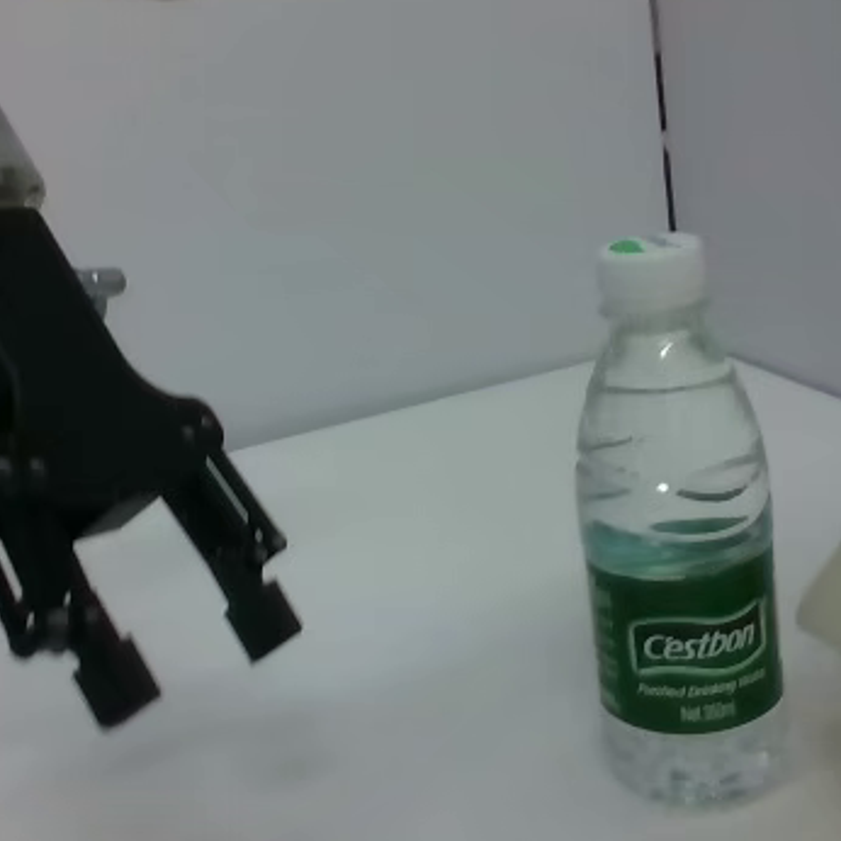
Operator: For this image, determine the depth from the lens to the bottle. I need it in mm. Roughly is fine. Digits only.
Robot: 440
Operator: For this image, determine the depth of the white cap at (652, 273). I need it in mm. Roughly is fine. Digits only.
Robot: 427
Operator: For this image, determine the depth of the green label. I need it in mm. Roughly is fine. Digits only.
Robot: 450
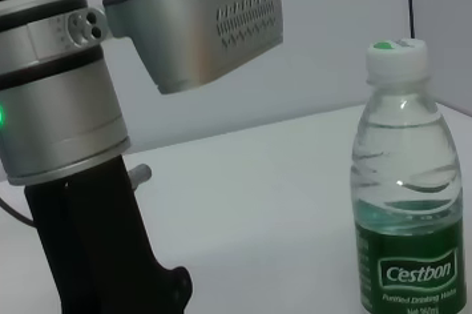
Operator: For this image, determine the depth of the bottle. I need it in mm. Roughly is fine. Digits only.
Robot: 422
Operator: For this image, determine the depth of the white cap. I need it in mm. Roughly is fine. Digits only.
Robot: 411
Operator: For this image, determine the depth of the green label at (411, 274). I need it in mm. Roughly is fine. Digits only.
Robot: 430
